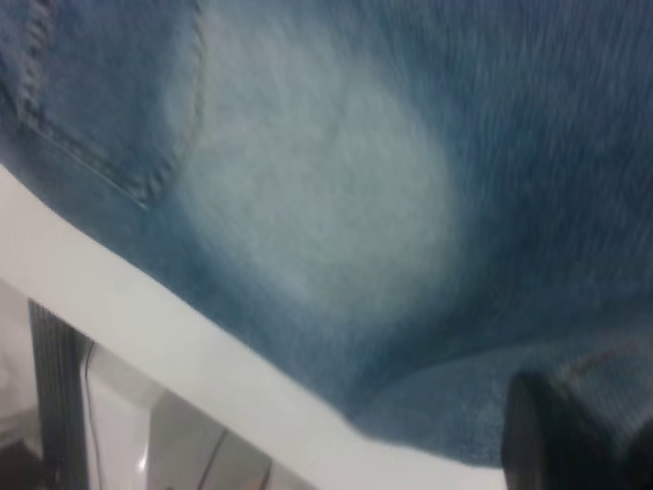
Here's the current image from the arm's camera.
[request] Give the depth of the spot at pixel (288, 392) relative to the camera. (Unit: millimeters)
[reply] 272
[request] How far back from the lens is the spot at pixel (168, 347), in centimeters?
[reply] 32.0
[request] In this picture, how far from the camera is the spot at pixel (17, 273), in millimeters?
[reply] 402
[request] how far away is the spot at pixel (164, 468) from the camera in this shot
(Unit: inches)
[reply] 42.9
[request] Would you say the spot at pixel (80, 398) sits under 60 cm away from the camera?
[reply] No
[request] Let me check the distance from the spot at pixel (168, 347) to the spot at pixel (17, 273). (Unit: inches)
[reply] 5.8
